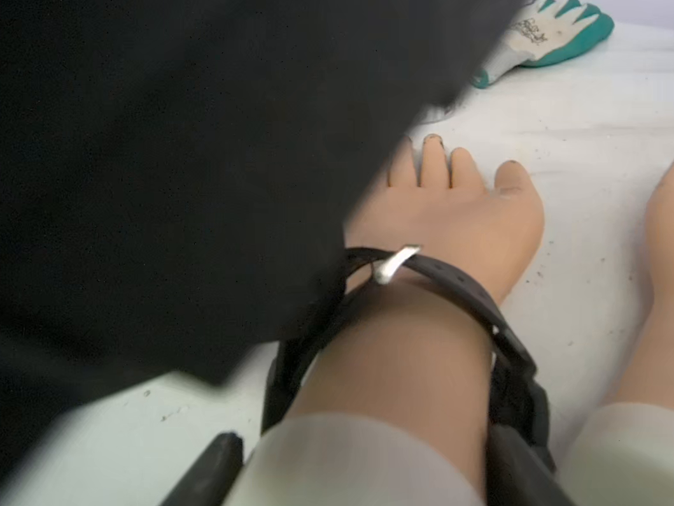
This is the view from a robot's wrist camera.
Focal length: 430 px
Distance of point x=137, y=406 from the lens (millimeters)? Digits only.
169
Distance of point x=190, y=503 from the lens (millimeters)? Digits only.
78
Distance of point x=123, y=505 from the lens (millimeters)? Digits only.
147
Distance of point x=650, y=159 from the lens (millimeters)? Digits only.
268
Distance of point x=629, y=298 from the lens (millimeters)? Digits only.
192
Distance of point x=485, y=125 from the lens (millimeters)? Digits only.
305
